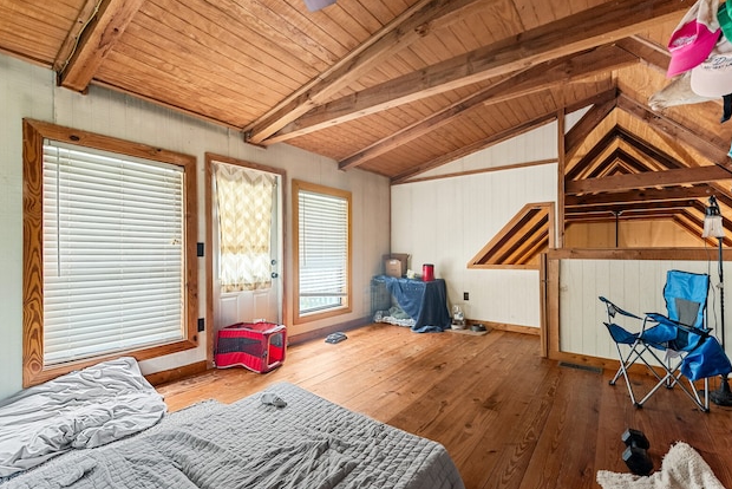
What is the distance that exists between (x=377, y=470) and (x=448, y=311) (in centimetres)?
413

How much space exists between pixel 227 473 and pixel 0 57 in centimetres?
296

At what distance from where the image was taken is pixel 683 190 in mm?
4308

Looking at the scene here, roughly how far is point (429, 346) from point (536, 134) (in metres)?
3.20

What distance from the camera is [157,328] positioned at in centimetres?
297

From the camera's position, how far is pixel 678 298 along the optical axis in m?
2.70

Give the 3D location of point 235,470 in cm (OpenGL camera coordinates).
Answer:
(-44, -77, -114)

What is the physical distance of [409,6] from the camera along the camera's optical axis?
7.52ft

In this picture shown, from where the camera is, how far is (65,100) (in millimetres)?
2484

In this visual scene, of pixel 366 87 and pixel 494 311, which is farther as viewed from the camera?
pixel 494 311

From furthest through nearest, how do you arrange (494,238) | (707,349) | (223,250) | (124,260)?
1. (494,238)
2. (223,250)
3. (124,260)
4. (707,349)

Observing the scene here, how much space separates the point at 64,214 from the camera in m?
2.48

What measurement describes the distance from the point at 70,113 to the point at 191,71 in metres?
0.93

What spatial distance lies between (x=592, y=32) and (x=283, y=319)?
3.82m

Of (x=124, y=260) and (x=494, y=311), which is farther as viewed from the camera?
(x=494, y=311)

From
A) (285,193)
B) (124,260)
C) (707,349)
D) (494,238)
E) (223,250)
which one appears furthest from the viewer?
(494,238)

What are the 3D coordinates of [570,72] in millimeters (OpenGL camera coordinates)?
(1951, 1633, -3183)

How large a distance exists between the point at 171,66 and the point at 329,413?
8.62 ft

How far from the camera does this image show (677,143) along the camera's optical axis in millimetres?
3747

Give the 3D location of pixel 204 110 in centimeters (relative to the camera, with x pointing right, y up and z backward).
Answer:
(-149, 124, -313)

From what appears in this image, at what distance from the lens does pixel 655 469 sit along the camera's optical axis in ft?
5.63

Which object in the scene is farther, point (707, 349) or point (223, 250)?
point (223, 250)

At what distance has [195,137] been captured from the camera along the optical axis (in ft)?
10.6
